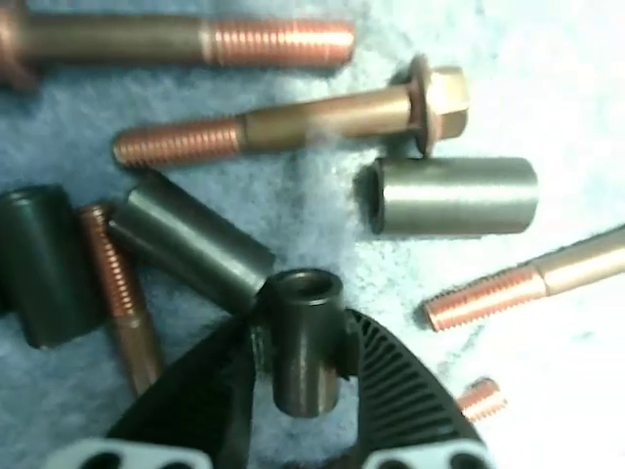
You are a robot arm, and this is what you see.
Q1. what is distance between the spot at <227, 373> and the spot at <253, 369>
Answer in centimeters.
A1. approx 1.3 centimeters

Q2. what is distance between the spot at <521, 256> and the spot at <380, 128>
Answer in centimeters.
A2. approx 5.2 centimeters

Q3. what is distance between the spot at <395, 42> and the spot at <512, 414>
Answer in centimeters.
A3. approx 11.3 centimeters

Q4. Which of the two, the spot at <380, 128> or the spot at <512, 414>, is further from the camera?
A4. That's the spot at <512, 414>.

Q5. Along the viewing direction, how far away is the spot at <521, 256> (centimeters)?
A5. It's roughly 11.5 centimeters from the lens.

